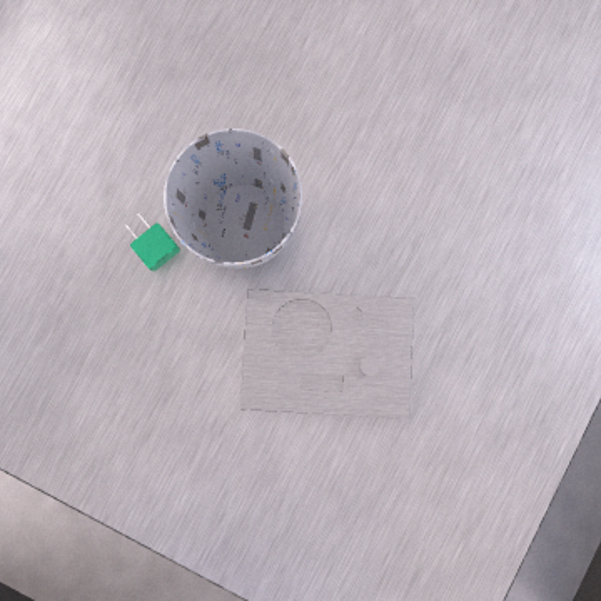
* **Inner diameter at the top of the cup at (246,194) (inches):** 3.5 inches
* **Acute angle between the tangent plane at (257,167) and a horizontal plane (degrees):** 81 deg
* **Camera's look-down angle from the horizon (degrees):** 85 deg
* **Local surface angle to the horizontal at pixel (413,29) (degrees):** 0 deg
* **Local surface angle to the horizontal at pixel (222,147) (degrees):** 85 deg
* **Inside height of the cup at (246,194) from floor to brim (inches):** 3.8 inches
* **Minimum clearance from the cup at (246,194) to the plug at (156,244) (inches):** 0.7 inches
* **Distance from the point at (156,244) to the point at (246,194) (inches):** 3.2 inches
